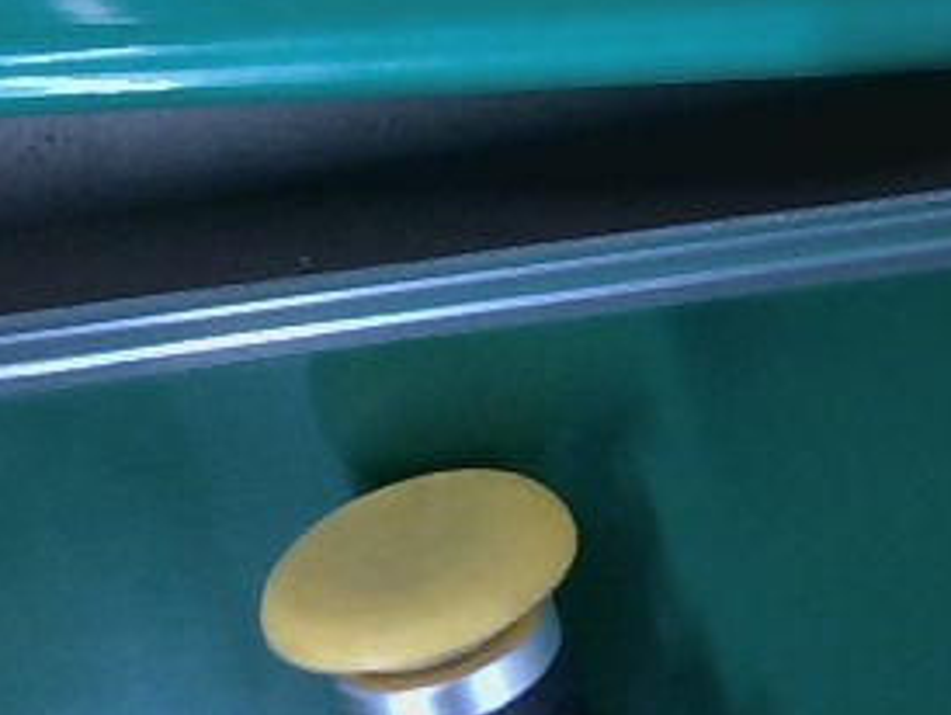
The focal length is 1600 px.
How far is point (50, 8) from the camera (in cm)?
24.7
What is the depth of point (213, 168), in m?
0.27
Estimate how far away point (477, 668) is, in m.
0.19
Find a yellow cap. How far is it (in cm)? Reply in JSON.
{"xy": [421, 570], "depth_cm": 19.3}
